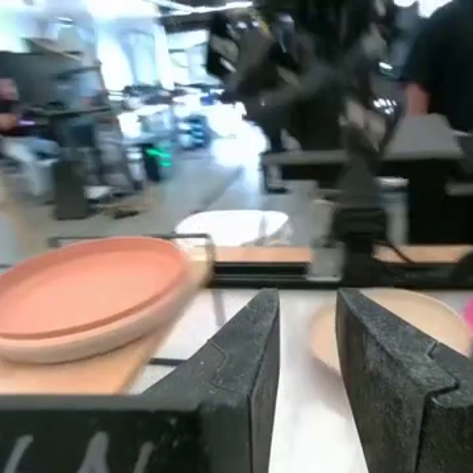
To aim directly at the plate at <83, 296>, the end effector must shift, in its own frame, down.
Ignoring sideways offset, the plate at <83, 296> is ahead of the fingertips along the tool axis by 27cm.
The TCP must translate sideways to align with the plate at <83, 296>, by 19cm left.
